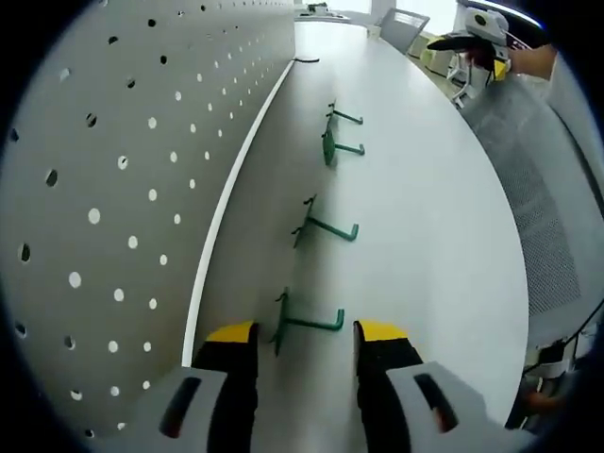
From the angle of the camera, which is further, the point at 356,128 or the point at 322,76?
the point at 322,76

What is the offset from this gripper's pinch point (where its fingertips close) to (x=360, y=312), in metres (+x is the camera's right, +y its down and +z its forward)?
(0.041, 0.006, 0.001)

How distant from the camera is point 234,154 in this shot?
0.168 metres

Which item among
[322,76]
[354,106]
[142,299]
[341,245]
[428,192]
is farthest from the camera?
[322,76]

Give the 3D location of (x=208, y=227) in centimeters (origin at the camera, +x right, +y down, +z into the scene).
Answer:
(-7.3, -0.2, 14.0)

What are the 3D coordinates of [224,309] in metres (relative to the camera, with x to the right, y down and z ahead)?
(-0.057, 0.056, 0.127)

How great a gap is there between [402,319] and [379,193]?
0.106 meters

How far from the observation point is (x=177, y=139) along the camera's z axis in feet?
0.289

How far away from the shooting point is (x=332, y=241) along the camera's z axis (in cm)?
14.8

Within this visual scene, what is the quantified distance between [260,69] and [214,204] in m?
0.178

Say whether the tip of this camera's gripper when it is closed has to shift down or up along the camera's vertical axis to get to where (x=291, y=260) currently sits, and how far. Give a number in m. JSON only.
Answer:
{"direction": "up", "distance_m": 0.029}

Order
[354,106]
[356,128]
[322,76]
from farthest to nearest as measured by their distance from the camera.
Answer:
[322,76]
[354,106]
[356,128]

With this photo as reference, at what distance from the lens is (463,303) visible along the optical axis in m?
0.121

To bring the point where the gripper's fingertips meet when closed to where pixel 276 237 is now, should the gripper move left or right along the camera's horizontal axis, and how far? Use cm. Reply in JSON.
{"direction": "left", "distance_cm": 1.9}

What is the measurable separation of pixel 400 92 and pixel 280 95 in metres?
0.213

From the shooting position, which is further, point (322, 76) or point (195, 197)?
point (322, 76)

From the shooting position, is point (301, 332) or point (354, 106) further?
point (354, 106)

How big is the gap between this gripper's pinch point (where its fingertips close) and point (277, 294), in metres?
0.018

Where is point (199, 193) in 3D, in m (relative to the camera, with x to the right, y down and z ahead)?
(-0.072, -0.025, 0.123)

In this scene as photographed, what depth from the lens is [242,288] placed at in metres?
0.133

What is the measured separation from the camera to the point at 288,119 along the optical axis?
21.5 cm

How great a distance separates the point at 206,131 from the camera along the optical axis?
4.51 inches

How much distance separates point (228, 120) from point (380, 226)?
0.156 meters

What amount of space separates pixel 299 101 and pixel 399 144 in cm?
14.7

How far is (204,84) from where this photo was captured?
0.309ft

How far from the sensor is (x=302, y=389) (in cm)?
10.3

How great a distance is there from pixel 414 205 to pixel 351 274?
89 millimetres
